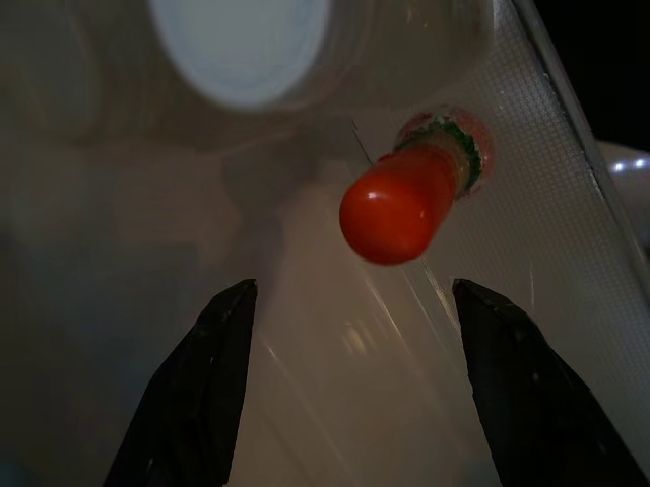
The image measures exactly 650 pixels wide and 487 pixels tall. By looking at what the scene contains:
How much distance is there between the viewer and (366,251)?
0.336 feet

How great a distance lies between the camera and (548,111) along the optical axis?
15.9cm

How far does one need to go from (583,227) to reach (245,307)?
5.86 inches

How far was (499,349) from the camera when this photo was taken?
86 mm

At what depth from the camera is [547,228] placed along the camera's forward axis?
0.181 meters

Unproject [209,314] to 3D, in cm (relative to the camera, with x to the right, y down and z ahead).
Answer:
(-2.7, 1.6, 9.2)

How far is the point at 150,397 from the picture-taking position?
76 mm

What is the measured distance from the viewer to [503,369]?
0.276 ft

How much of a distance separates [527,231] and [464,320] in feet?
0.333

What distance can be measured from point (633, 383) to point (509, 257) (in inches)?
3.34

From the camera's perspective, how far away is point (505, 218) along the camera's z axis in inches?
7.35

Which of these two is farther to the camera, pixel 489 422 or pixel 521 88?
pixel 521 88

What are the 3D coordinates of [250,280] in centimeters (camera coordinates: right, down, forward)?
(-2.3, 1.2, 12.1)

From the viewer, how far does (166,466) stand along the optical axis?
0.067 metres

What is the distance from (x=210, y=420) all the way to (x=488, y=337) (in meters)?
0.060

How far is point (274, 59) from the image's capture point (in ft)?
0.229

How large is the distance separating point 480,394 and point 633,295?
0.423 ft

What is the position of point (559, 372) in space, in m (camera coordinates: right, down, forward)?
(0.041, 0.024, 0.075)

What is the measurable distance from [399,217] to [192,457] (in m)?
0.063

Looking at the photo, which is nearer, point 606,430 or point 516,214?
point 606,430

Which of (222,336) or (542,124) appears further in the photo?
(542,124)
